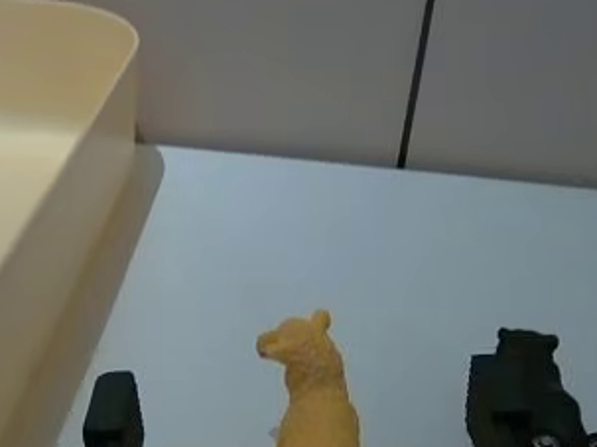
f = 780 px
<question>Is the gap between the camera and the surface at x=367, y=168 smaller than 30 cm? Answer yes or no.</question>
<answer>no</answer>
<question>Which is closer: the surface at x=572, y=154, the surface at x=2, y=312?</question>
<answer>surface at x=2, y=312</answer>
<question>Which has the larger distance to the camera, the surface at x=14, y=282 or the surface at x=81, y=105?</question>
<answer>surface at x=81, y=105</answer>
<question>The surface at x=174, y=349 and the surface at x=519, y=2: which one is nearer to the camera?</question>
<answer>surface at x=174, y=349</answer>
<question>What is the Euclidean distance between the surface at x=14, y=282 and the surface at x=81, y=105? (Unit: centimeters)</question>
<answer>19.2</answer>
<question>What is the direct line distance between the surface at x=572, y=154 and the surface at x=174, y=349? (Unit: centimeters)</question>
<answer>25.6</answer>
